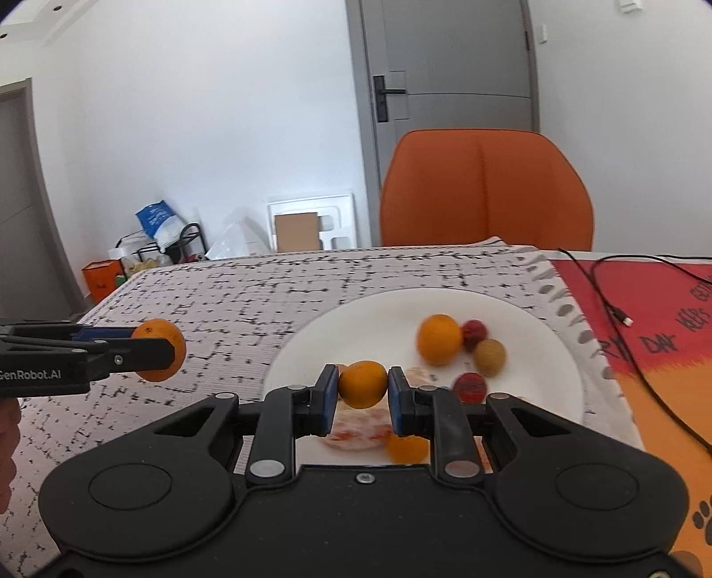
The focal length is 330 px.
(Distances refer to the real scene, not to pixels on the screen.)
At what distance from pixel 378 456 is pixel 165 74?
2.138 metres

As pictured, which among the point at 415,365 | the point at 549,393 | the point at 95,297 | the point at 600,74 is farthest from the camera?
the point at 95,297

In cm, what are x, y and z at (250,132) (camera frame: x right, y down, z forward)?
(-60.4, -84.6, 152.4)

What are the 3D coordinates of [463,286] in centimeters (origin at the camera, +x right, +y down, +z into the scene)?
(10.6, -0.8, 34.8)

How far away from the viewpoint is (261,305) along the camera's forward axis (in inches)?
14.25

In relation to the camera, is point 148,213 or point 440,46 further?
point 148,213

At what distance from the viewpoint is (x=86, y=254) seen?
2.004 metres

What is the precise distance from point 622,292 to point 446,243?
1.310 feet

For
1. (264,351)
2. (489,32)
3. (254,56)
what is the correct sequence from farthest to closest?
(254,56) → (489,32) → (264,351)

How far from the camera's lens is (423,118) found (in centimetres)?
140.3

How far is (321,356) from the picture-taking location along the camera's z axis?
0.248 metres

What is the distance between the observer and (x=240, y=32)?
1.234 m

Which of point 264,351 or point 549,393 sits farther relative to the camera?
point 264,351

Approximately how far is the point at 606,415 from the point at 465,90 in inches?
61.83

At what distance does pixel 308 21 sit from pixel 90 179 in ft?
6.076

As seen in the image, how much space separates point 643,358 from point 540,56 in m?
1.569

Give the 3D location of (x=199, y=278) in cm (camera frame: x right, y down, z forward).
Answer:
(-24.9, -2.2, 45.6)

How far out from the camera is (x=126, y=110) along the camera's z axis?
1.443 meters

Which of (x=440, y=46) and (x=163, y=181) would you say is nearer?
(x=440, y=46)

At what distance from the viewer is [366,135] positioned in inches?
58.14

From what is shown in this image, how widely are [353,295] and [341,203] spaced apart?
1.376m

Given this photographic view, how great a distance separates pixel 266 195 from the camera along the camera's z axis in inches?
66.70

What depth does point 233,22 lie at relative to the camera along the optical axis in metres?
1.200
